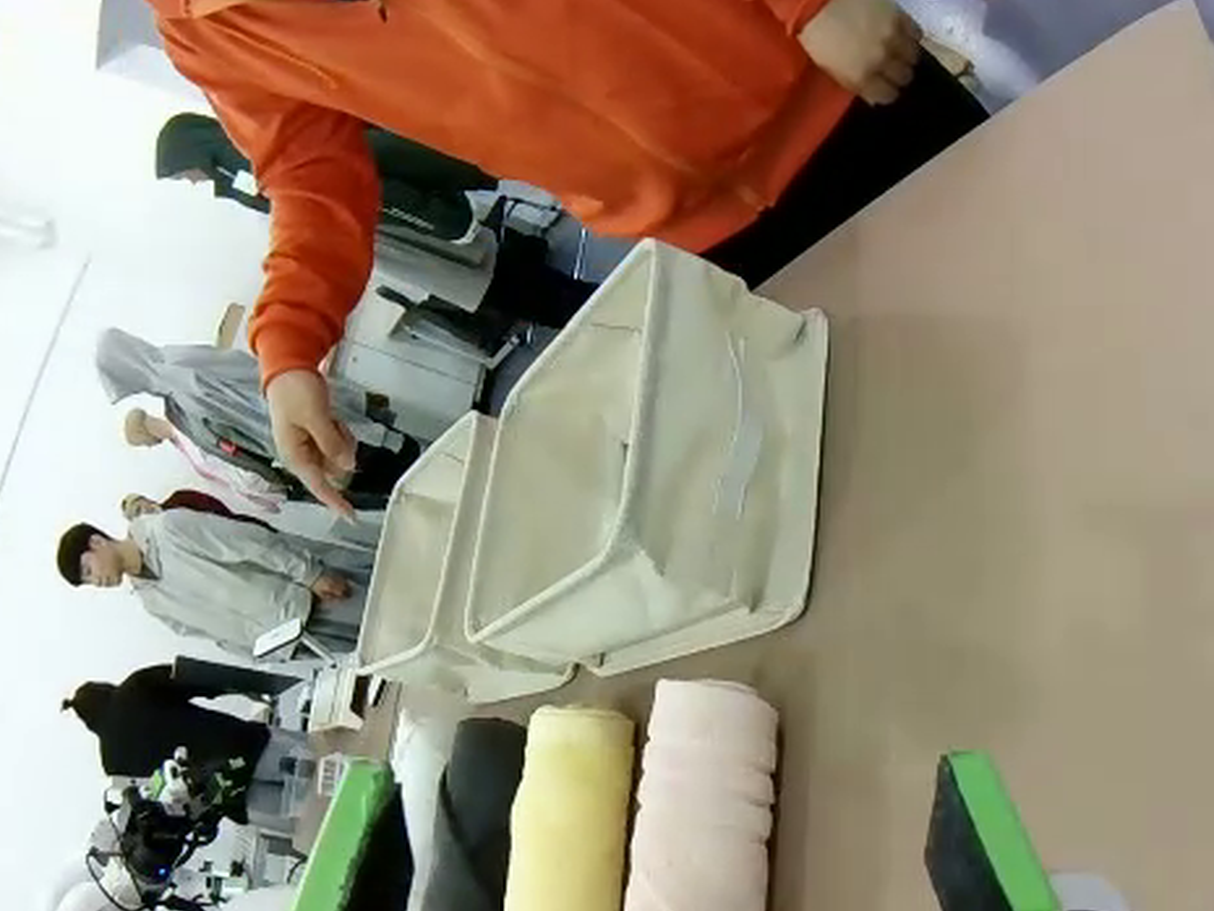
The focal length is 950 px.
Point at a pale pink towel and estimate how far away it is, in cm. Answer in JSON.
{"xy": [695, 904], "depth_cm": 46.9}
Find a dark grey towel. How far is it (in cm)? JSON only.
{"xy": [486, 760], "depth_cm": 78.7}
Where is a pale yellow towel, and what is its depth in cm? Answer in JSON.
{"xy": [578, 750], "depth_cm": 64.0}
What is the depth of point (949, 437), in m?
0.484
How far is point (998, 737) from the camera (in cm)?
40.3
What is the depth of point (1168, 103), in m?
0.397
